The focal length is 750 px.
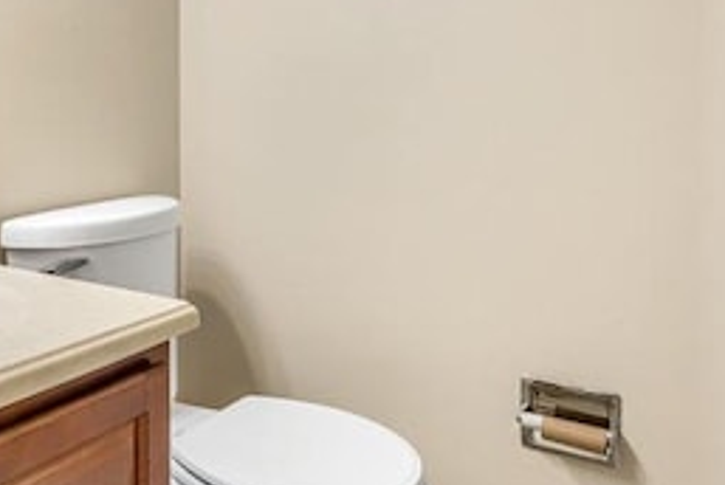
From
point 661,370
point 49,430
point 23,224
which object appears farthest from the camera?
point 661,370

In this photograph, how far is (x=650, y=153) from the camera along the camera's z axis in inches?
57.1

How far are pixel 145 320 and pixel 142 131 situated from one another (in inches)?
36.5

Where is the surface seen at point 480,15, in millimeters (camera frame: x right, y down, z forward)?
(217, -447, 1504)

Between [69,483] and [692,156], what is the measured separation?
1.14 metres

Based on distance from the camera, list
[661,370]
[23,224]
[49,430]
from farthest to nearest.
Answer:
[661,370] > [23,224] > [49,430]

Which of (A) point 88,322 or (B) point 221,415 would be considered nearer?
(A) point 88,322

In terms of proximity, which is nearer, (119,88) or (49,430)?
(49,430)

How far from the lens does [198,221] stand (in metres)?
1.84

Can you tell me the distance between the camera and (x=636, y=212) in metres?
1.48

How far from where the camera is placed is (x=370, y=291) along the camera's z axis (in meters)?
1.69

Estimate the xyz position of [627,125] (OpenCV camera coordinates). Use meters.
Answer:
(0.44, -0.22, 1.45)

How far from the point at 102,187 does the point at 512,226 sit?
0.83 meters

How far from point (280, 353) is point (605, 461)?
66 centimetres

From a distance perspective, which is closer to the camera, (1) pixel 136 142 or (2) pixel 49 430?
(2) pixel 49 430

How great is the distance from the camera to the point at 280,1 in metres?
1.66

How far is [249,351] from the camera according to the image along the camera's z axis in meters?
1.84

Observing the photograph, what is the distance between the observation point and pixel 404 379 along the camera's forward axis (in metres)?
1.69

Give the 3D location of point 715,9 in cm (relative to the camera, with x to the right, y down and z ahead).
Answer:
(56, -40, 138)

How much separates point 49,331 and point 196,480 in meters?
0.50

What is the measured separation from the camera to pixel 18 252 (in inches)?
50.0

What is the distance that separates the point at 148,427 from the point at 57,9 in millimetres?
914

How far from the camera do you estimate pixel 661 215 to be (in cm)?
146
